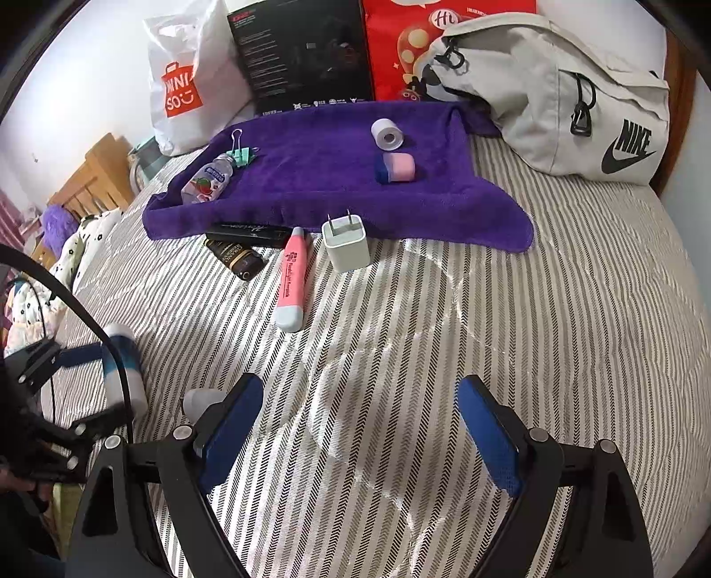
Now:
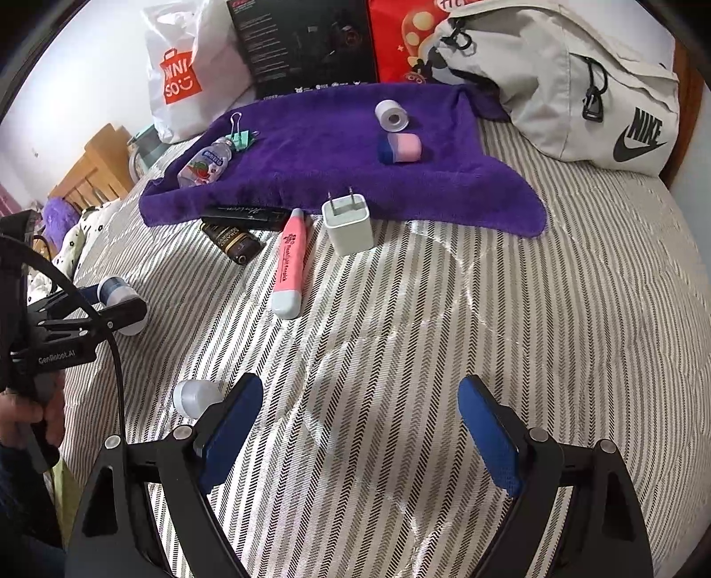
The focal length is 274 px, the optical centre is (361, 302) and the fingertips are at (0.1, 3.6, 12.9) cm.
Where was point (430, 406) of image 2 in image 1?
[422, 411]
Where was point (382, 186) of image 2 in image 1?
[378, 208]
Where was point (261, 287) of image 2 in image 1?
[265, 302]
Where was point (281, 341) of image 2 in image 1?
[285, 353]
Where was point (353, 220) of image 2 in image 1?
[350, 240]
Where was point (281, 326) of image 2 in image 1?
[285, 339]
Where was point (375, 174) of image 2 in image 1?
[372, 196]
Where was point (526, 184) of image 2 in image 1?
[515, 203]
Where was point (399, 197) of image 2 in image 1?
[394, 217]
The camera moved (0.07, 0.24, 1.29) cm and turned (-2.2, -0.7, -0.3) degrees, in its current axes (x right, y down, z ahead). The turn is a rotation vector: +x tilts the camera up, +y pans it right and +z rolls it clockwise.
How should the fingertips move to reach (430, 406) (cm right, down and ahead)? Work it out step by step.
In image 1: (422, 411)
Lens distortion: small
Corrected for the turn = (422, 411) rotated by (2.2, 0.7, 0.3) degrees = (424, 400)
Disparity in x = 424 - 430 = -6 px, too small to triangulate
Depth ≈ 12.1 cm
Right of the camera ≈ 3.3 cm
Down from the camera ≈ 4.9 cm
From the fingertips = (right, down, depth) - fingertips = (3.3, 4.9, 12.1) - (0.1, 3.6, 12.9) = (3.2, 1.3, -0.8) cm
Would closing now pinch that exact spot? maybe
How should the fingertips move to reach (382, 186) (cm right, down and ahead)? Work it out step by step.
In image 1: (378, 208)
Lens distortion: too large to triangulate
Depth ≈ 15.8 cm
Right of the camera ≈ 1.3 cm
Down from the camera ≈ -7.1 cm
From the fingertips = (right, down, depth) - fingertips = (1.3, -7.1, 15.8) - (0.1, 3.6, 12.9) = (1.2, -10.7, 2.9) cm
Would closing now pinch that exact spot? no
